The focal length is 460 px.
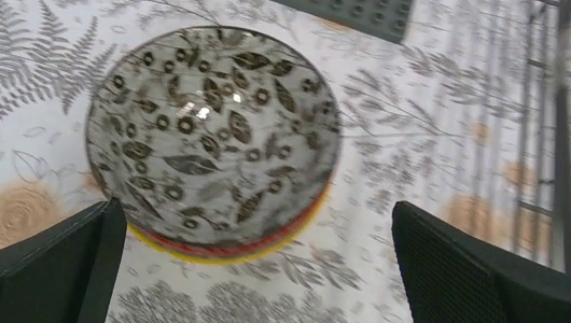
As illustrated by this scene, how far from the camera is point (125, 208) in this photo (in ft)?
0.621

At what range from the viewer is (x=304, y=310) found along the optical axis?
0.892 feet

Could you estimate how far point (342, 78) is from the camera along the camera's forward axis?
333mm

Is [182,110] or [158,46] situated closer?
[158,46]

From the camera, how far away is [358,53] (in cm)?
34.3

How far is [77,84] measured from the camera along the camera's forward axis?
0.301m

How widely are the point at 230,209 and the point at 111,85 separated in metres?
0.085

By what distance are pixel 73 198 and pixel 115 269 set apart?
15.5 centimetres

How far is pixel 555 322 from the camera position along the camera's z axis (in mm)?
68

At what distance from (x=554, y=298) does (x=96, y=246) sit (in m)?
0.104

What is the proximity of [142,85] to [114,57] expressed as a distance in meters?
0.094

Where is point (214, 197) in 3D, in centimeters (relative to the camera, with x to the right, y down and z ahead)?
(-3.8, 1.9, 24.5)

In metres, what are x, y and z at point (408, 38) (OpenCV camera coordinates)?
(0.093, -0.094, 0.354)

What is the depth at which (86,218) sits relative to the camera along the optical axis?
121mm

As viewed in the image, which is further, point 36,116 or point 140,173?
point 36,116

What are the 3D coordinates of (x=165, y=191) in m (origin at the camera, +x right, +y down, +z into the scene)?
(-0.063, 0.015, 0.239)

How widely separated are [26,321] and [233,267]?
0.627 feet

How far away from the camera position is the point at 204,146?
258 mm

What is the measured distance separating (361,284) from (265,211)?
0.089 m

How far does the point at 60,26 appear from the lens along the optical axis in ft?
1.034

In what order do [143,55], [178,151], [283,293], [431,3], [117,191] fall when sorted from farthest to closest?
[431,3], [283,293], [178,151], [143,55], [117,191]

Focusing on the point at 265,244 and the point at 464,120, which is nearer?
the point at 265,244

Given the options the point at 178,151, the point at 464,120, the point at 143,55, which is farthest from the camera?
the point at 464,120
